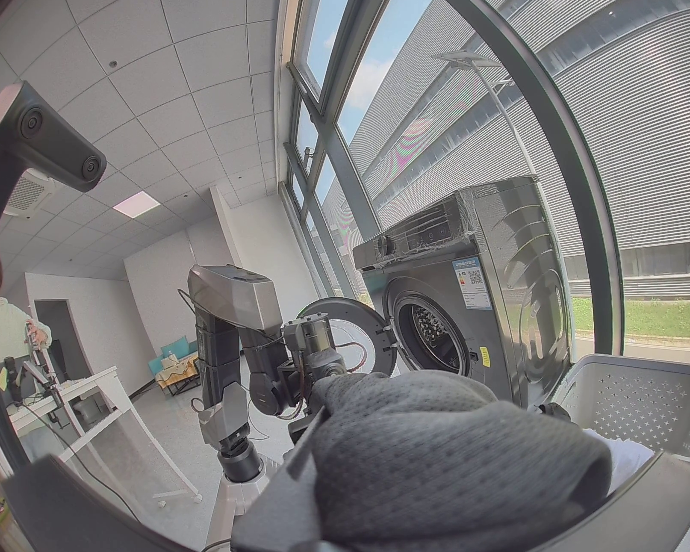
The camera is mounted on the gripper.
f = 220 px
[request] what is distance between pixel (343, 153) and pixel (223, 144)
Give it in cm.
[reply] 202cm.
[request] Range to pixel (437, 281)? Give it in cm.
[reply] 51cm.
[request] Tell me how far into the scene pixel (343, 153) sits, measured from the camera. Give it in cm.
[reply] 174cm.
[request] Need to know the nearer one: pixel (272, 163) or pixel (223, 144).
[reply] Pixel (223, 144).
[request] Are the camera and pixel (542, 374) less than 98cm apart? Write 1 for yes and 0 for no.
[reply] 1
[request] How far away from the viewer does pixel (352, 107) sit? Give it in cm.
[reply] 142cm.
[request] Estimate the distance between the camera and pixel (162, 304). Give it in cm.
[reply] 421cm.
